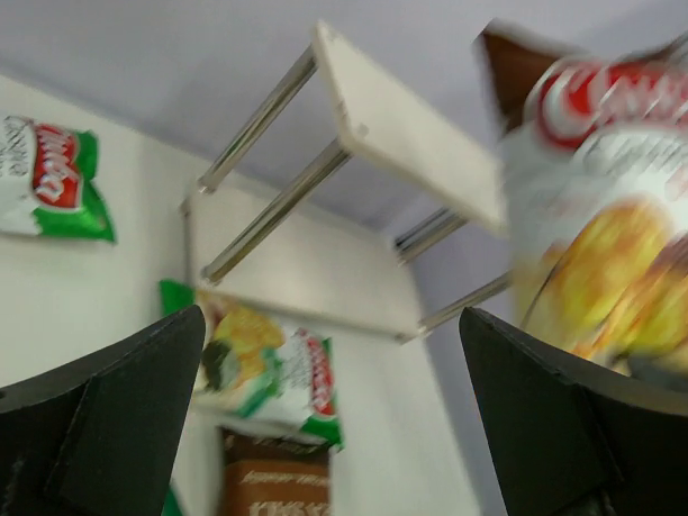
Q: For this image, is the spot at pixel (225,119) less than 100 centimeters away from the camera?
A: yes
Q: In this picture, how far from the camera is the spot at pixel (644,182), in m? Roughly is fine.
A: About 0.25 meters from the camera.
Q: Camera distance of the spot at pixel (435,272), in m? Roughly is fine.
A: Maybe 1.07 meters.
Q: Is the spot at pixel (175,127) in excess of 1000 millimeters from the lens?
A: no
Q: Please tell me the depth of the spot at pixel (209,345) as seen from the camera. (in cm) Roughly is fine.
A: Looks like 49 centimeters.
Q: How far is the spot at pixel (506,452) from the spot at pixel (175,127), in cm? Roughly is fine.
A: Estimated: 75 centimeters.
